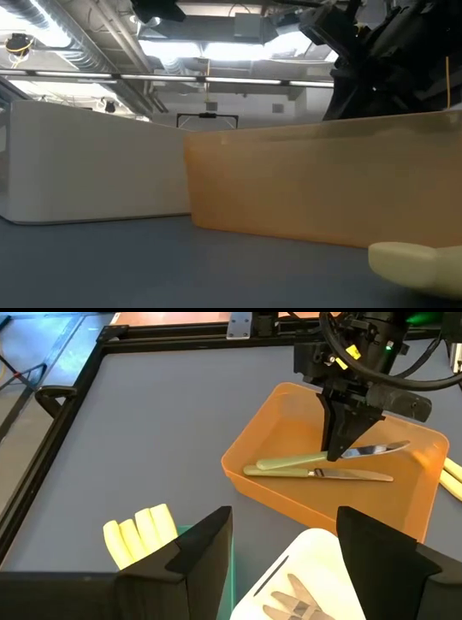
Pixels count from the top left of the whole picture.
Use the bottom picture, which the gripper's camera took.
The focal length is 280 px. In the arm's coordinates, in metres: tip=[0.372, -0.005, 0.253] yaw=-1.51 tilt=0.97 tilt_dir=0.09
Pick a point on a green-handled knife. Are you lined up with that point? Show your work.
Green-handled knife: at (291, 463)
Going straight down, the gripper lands at: (279, 615)
Offset right in the image ~ 0.026 m
Offset up in the image ~ 0.199 m
Image right, in the arm's axes = (cos(yaw), sin(yaw)) = (cos(-1.51), sin(-1.51)) = (0.061, -0.998)
Image up, in the arm's axes = (-sin(yaw), cos(yaw)) = (0.998, 0.061)
Move = offset right * image right + offset up * image up = 0.026 * (0.061, -0.998) + 0.199 * (0.998, 0.061) = (0.200, -0.014) m
New position = tip + move = (0.372, -0.005) + (0.200, -0.014) = (0.572, -0.019) m
Length of the move = sqrt(0.200**2 + (-0.014)**2) = 0.200 m
Lined up (within 0.02 m)? 0.200 >= 0.02, so no
